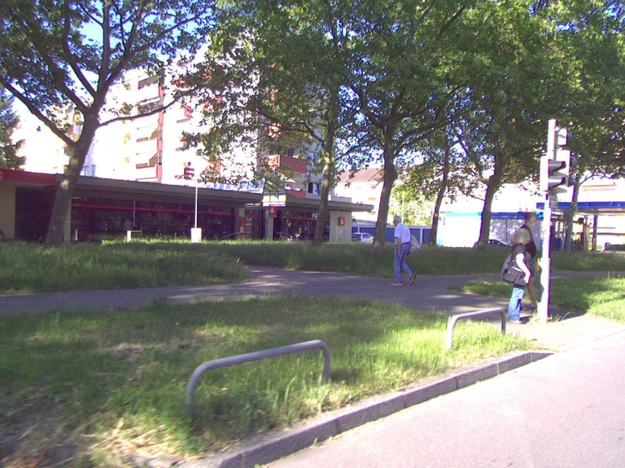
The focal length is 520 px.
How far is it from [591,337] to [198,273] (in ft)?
25.6

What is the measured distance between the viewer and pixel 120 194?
32.1m

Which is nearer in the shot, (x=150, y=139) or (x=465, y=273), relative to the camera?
(x=465, y=273)

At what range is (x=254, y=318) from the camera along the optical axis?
7.16 metres

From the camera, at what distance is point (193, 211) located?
36690 millimetres

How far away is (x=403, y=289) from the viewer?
1264 cm

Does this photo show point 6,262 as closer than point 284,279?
Yes

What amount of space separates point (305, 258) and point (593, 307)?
28.6 feet

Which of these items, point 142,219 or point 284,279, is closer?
point 284,279

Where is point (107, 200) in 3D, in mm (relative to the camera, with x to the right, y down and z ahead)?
(-13144, -2092, 31753)

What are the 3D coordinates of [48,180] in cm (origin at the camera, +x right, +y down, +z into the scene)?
(-1441, -284, 2656)

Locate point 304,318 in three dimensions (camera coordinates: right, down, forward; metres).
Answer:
(-0.13, 1.16, 7.44)

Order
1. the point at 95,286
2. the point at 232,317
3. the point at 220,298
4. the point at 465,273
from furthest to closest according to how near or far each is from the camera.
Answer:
the point at 465,273 → the point at 95,286 → the point at 220,298 → the point at 232,317

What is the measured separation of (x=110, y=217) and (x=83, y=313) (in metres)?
27.2

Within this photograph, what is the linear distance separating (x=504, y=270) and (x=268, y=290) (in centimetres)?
436

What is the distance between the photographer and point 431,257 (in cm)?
2156

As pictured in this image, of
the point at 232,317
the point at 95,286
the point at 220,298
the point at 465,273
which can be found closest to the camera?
the point at 232,317

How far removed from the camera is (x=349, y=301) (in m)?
9.27

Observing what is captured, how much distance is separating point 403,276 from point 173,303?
9.05 metres

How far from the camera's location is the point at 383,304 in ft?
29.9

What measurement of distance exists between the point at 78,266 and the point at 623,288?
543 inches

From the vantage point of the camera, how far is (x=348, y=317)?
25.5 ft

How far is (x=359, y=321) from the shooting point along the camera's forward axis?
7.66 meters
